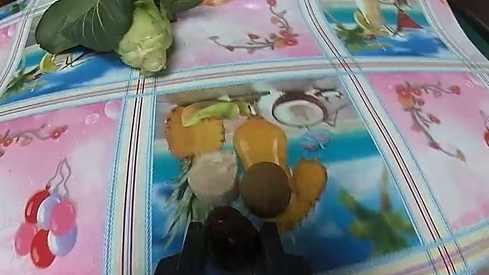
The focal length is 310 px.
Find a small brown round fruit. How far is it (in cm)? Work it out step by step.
Position in the image: (265, 187)
Endpoints: (240, 190), (291, 190)
Apparent size = 291 - 240 = 51 px
Real size ~ 2.0 cm
Distance = focal length * real size / apparent size = 310 * 2.0 / 51 = 12.2 cm
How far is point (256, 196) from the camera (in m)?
0.120
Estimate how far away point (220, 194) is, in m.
0.125
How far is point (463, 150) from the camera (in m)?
0.149
